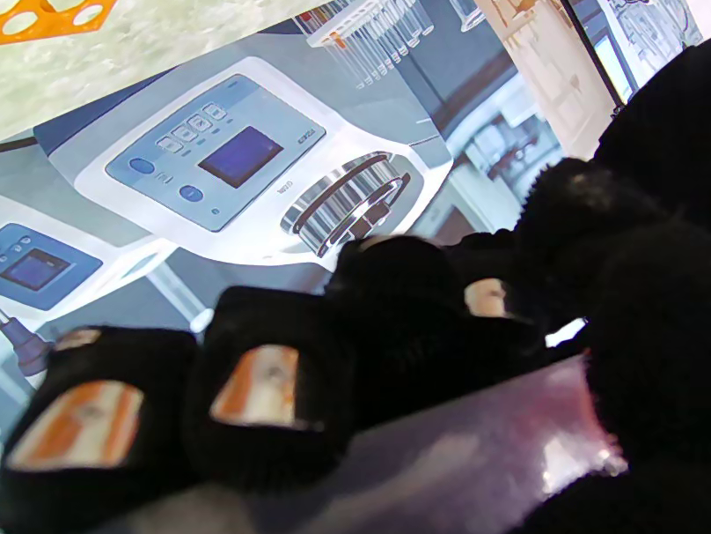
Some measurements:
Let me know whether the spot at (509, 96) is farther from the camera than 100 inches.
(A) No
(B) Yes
A
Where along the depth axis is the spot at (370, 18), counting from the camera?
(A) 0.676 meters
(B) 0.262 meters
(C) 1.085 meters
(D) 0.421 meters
C
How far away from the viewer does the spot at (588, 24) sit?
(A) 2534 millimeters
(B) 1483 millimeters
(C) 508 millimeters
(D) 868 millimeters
B
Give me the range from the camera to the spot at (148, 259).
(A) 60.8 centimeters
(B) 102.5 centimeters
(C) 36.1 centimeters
A
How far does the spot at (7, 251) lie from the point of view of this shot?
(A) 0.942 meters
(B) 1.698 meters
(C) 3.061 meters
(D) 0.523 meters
D
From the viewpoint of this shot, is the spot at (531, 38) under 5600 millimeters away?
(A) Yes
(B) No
A
